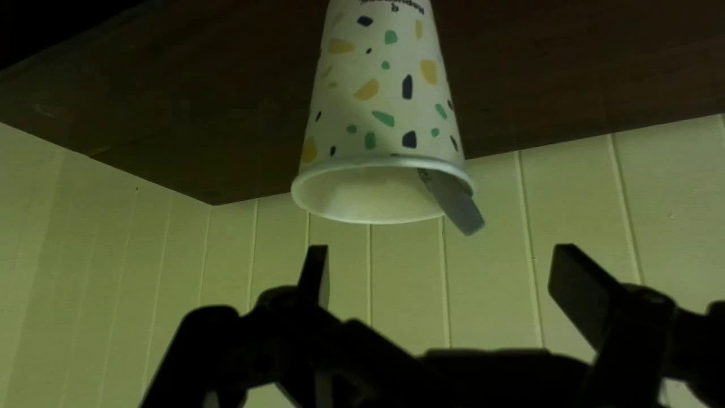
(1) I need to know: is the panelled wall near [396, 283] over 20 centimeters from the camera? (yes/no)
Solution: Yes
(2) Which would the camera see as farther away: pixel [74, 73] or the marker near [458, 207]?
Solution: Pixel [74, 73]
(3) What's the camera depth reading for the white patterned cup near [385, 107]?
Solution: 18.0 centimeters
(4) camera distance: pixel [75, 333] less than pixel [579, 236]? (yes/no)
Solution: No
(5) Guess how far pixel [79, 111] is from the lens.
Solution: 33.6 centimeters
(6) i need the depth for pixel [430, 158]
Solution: 17.2 centimeters
